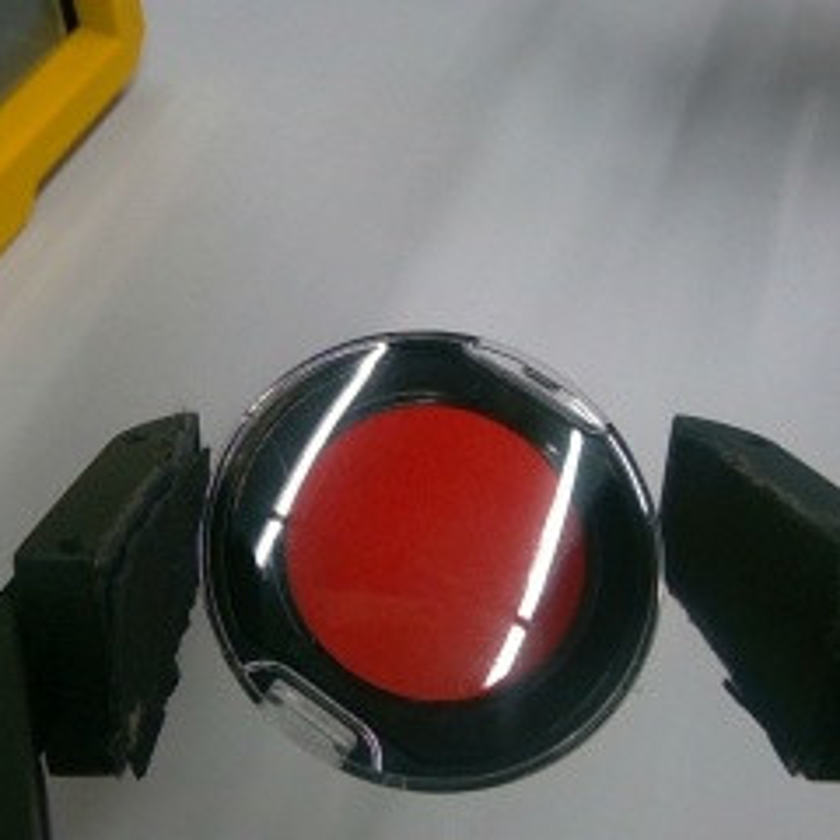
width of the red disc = 3.3 cm
